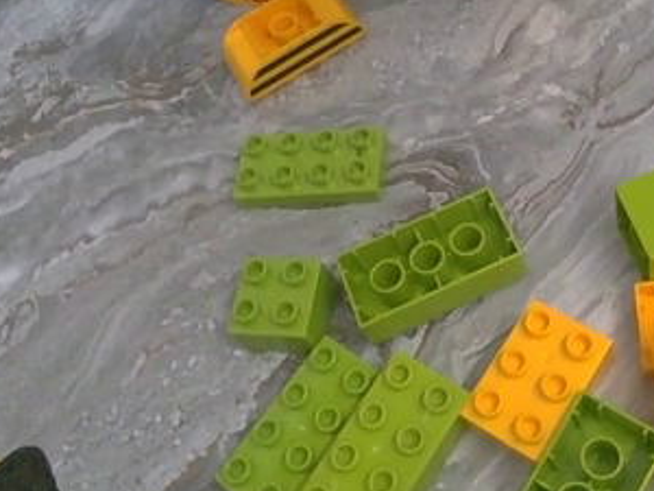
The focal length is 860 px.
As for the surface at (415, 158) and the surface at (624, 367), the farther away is the surface at (415, 158).
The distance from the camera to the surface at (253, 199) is 36.8 centimetres.
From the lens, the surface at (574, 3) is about 36.9 centimetres away.
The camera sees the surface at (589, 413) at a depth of 27.5 centimetres.
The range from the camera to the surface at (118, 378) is 36.0 centimetres.
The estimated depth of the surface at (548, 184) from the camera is 33.3 centimetres.
